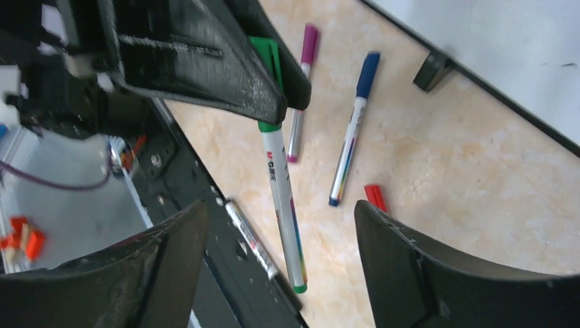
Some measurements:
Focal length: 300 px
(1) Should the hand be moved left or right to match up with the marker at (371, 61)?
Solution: right
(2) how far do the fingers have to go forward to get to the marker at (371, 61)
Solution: about 15.5 centimetres
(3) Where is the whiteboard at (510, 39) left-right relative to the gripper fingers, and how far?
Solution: right 13.7 centimetres
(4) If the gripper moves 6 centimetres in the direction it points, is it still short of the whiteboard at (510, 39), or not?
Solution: yep
